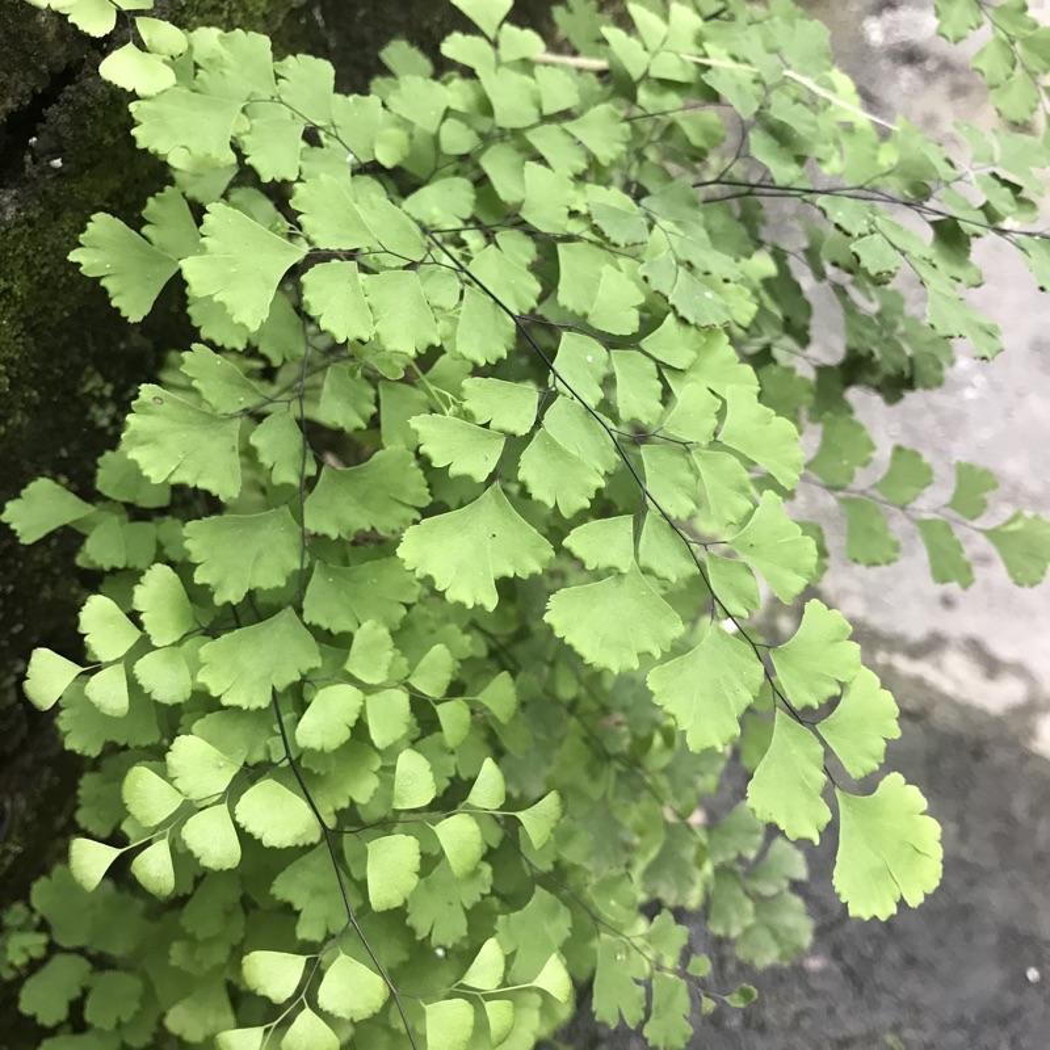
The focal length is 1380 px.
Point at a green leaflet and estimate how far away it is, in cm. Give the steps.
Position in the image: (475, 549)
Endpoints: (399, 557), (545, 540)
Size in the image = √((545 - 399)² + (557 - 540)²) = 147 px
True size ≈ 1.9 cm
Depth = focal length · true size / size in the image = 1380 · 1.9 / 147 = 17.8 cm
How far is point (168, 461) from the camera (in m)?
0.188
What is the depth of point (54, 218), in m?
0.208
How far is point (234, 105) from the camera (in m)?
0.196
